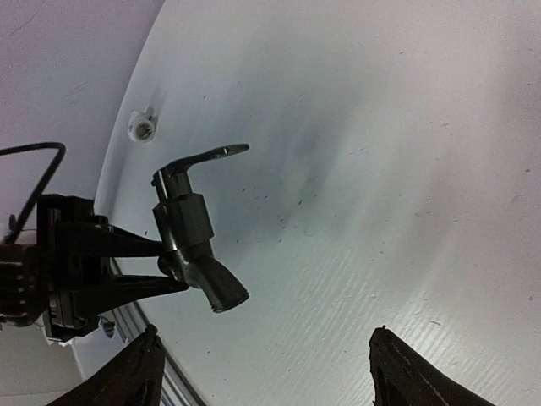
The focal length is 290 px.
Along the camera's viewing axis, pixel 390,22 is 18.9 cm out.
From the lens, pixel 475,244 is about 14.5 cm away.
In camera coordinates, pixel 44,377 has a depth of 112.1 cm.
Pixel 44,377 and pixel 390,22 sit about 200.1 cm from each other.
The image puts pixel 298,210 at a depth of 23.7 cm.
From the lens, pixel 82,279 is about 16.7 cm away.
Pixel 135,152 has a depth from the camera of 47.8 cm.
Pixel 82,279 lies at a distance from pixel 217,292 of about 10.6 cm.
